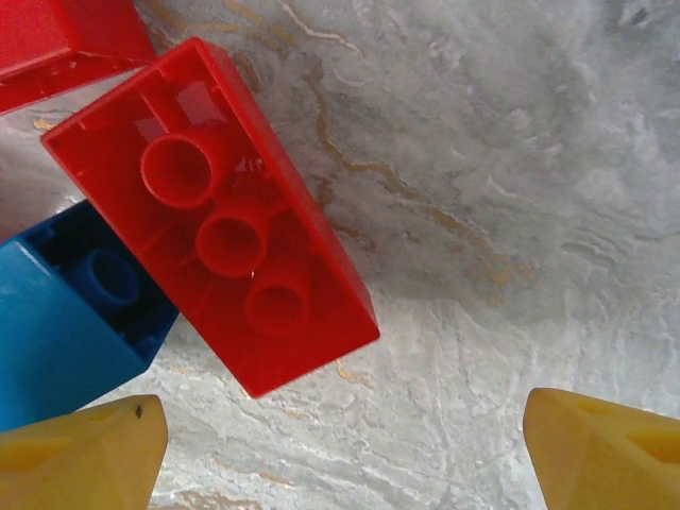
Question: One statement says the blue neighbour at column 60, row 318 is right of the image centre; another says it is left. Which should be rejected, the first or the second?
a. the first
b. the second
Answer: a

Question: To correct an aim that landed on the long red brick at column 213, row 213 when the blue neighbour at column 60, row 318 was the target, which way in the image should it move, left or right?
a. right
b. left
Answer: b

